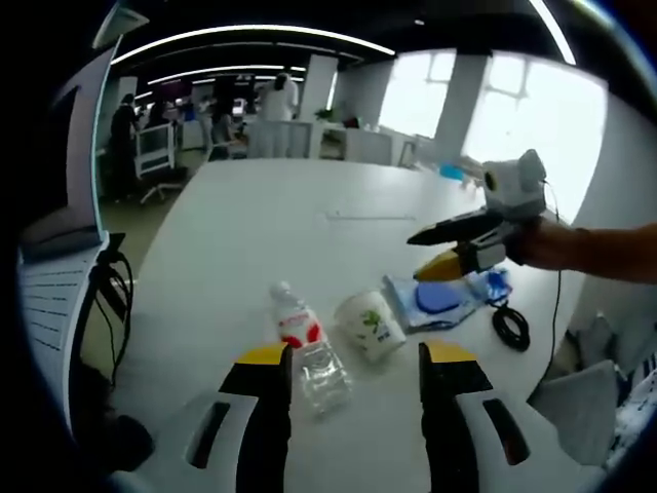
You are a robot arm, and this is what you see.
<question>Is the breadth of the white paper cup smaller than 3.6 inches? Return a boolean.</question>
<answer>True</answer>
